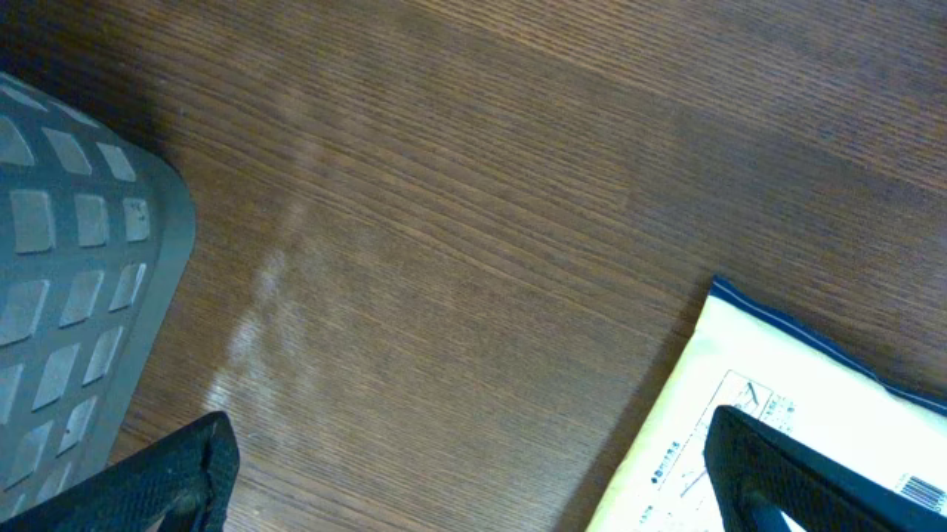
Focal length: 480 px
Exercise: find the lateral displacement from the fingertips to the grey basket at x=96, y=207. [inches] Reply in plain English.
The horizontal offset in the image from the tool tip to the grey basket at x=96, y=207 is 5.5in left.
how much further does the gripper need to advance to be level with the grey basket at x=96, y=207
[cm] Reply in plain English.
The fingertips would come level with the grey basket at x=96, y=207 after a forward move of 9.8cm.
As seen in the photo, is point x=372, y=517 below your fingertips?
Yes.
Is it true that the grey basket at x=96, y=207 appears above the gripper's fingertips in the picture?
Yes.
